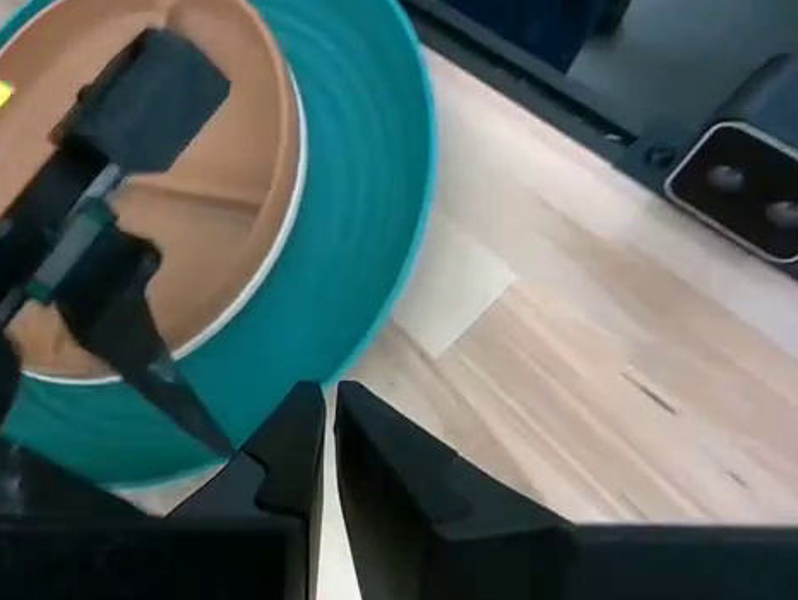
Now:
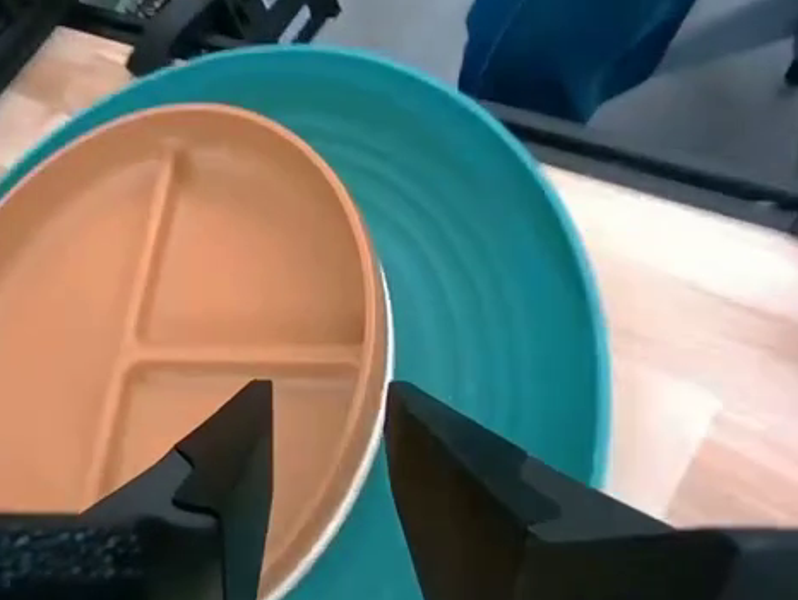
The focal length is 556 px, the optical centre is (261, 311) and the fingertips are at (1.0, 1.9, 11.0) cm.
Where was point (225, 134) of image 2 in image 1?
[207, 1]
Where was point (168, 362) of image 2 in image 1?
[143, 185]
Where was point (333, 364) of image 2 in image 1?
[242, 202]
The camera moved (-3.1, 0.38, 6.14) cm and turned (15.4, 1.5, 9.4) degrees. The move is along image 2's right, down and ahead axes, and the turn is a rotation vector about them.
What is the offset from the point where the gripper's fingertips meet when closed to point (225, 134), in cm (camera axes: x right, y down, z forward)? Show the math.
Match in image 1: (207, 1)
Lens distortion: small
Corrected for the turn = (207, 1) rotated by (-15.4, -1.5, -9.4) degrees = (165, 186)
Shift in x = 165 - 225 = -60 px
Pixels from centre = 165 - 261 = -96 px
Depth = (focal length * move right - pixels from centre * move ahead) / shift = (556 * (-3.1) - (-96) * 6.14) / (-60) = (-1723.6 - (-589.44)) / (-60) = -1134.16 / (-60) = 18.9 cm
Right of the camera = (x - centre x) * depth / focal length = (225 - 261) * 18.9 / 556 = -1.2 cm
Down from the camera = (y - centre y) * depth / focal length = (134 - 311) * 18.9 / 556 = -6.0 cm
From the fingertips = (right, down, depth) - fingertips = (-1.2, -6.0, 18.9) - (1.0, 1.9, 11.0) = (-2.2, -7.9, 7.9) cm
Is that point where the fingertips would close? no
